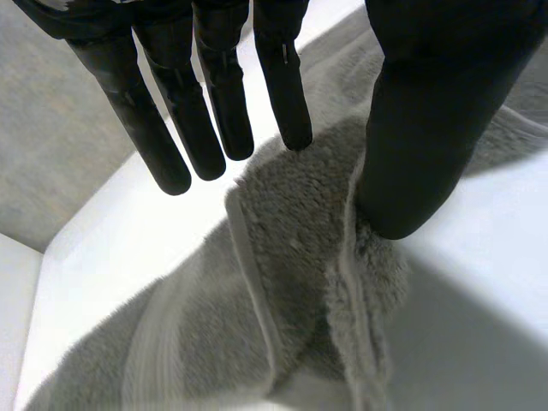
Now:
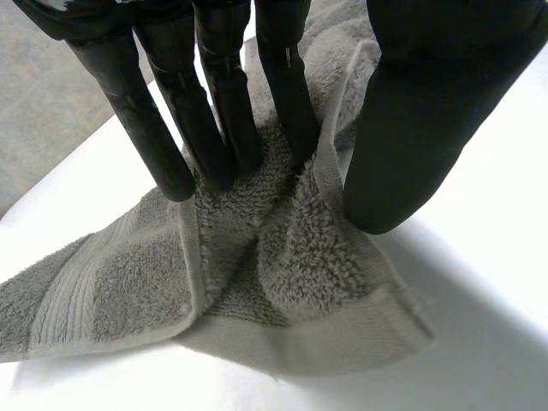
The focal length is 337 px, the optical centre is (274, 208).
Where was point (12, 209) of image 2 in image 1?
[55, 240]
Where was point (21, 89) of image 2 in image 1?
[58, 123]
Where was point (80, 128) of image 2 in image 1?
[114, 155]
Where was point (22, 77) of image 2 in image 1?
[58, 112]
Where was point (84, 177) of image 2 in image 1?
[125, 207]
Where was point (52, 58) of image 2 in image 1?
[85, 91]
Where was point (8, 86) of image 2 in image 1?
[45, 122]
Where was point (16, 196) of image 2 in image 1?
[57, 226]
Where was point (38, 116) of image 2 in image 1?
[74, 147]
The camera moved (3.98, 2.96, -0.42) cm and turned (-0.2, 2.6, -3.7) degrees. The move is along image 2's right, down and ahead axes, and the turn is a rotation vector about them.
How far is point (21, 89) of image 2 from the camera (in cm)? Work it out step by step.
In image 1: (58, 123)
Lens distortion: small
Without the rotation = (58, 123) rotated by (0.2, -2.6, 3.7) degrees = (42, 104)
Disparity in x = 42 - 21 = 21 px
Pixels from centre = 42 - 274 = -232 px
Depth = (focal length · move right - pixels from centre · move ahead) / disparity = (337 · 3.98 - (-232) · (-0.42)) / 21 = (1341.26 - 97.44) / 21 = 1243.82 / 21 = 59.2 cm
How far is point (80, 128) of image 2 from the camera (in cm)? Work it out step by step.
In image 1: (114, 155)
Lens distortion: small
Without the rotation = (114, 155) rotated by (0.2, -2.6, 3.7) degrees = (99, 142)
Disparity in x = 99 - 80 = 19 px
Pixels from centre = 99 - 274 = -175 px
Depth = (focal length · move right - pixels from centre · move ahead) / disparity = (337 · 3.98 - (-175) · (-0.42)) / 19 = (1341.26 - 73.5) / 19 = 1267.76 / 19 = 66.7 cm
